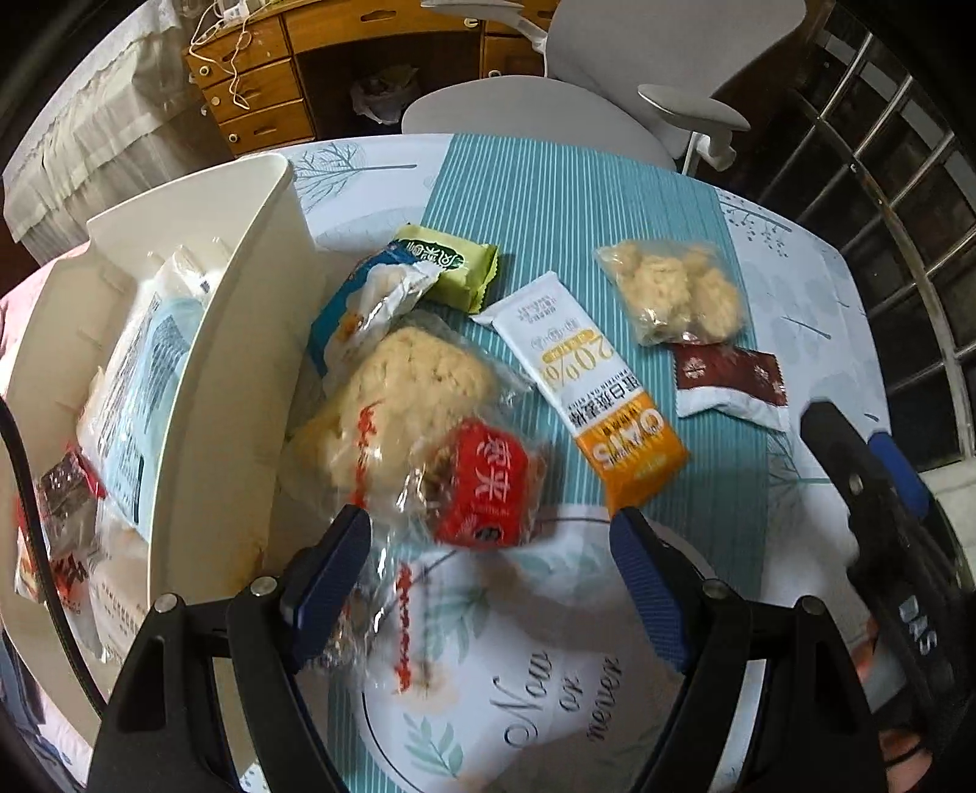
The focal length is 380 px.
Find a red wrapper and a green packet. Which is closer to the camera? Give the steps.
Red wrapper: pixel (482, 488), depth: about 12.9 cm
Green packet: pixel (452, 266), depth: about 18.6 cm
Comparison: 12.9 < 18.6
Closer: red wrapper
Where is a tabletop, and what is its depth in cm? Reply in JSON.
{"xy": [787, 287], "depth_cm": 22.0}
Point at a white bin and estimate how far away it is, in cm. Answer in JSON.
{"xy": [244, 342], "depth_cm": 12.2}
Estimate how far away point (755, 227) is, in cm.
23.7
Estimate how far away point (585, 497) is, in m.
0.173
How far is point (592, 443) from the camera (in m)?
0.161
